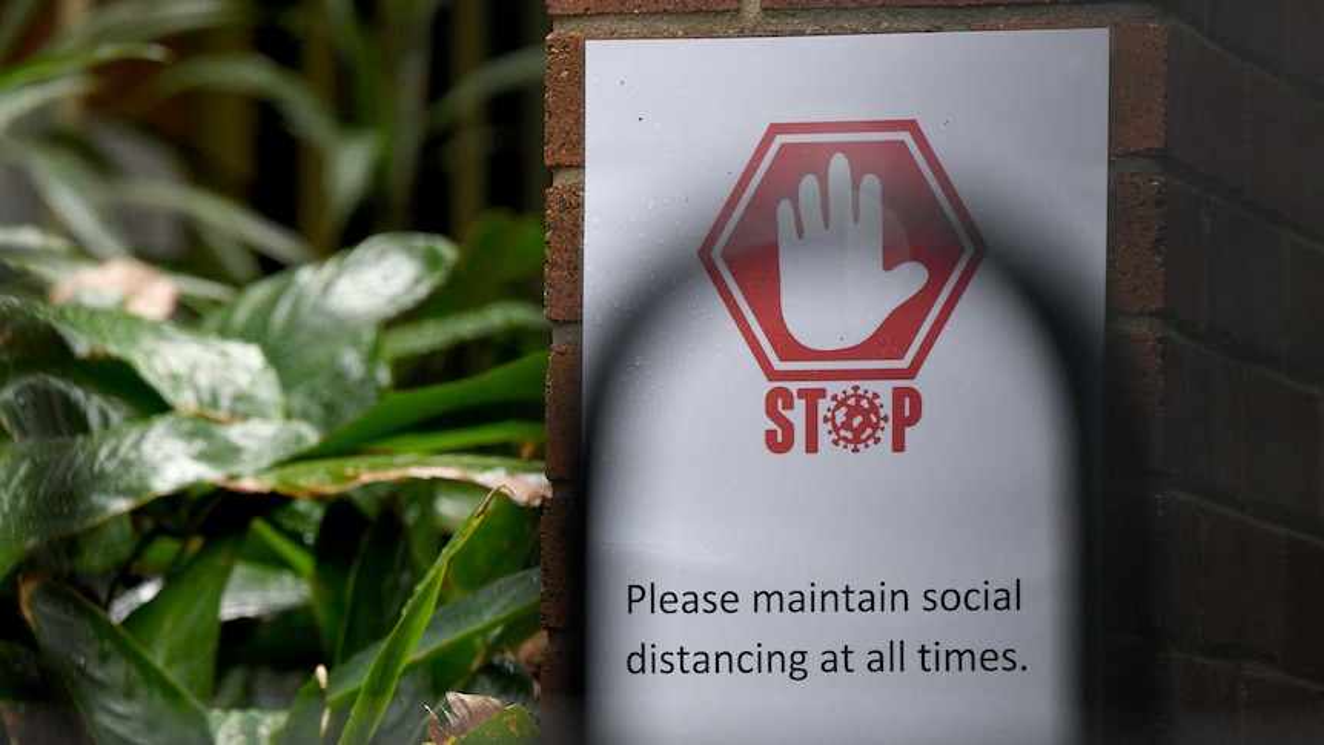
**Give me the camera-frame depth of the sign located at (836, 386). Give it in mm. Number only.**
1147

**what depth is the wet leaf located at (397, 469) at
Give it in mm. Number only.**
1320

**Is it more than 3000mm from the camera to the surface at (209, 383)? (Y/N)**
N.

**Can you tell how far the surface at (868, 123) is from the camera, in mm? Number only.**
1150

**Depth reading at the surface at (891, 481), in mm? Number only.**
1141

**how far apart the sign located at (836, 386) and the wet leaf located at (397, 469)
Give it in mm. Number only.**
321

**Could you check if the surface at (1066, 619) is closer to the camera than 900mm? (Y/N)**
N.

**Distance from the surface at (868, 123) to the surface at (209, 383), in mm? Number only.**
527

